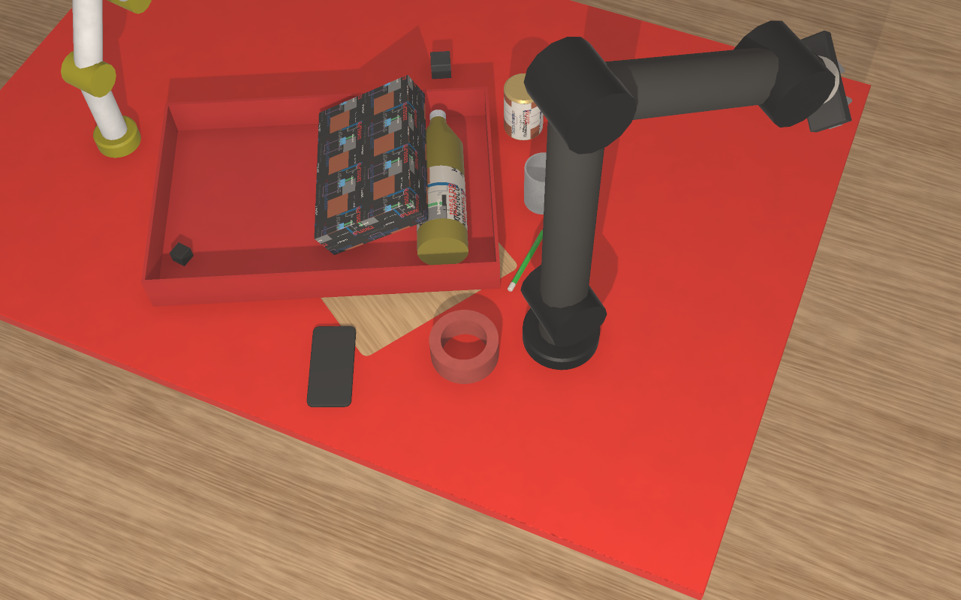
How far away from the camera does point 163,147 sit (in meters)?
2.016

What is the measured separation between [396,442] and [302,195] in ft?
1.740

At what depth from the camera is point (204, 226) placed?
2004 millimetres

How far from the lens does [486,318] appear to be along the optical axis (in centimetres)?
183.7

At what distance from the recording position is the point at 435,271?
1.868m

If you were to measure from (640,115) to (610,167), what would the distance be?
0.673 meters

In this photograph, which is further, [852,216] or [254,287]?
[852,216]

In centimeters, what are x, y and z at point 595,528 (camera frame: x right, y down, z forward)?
(17.5, 34.8, 169.1)

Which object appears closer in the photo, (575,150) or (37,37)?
(575,150)

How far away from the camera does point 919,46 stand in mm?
3042

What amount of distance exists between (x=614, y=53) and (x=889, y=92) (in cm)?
110.9

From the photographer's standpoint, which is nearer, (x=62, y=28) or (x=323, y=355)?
(x=323, y=355)

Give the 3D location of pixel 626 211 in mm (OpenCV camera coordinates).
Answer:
(263, -161, 2006)

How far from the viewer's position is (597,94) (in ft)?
4.274

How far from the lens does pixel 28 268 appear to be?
196.8 centimetres

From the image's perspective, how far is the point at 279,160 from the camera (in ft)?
6.831

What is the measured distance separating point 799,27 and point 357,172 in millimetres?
1678

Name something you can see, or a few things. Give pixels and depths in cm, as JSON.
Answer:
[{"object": "cube", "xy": [181, 254], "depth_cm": 194.1}]
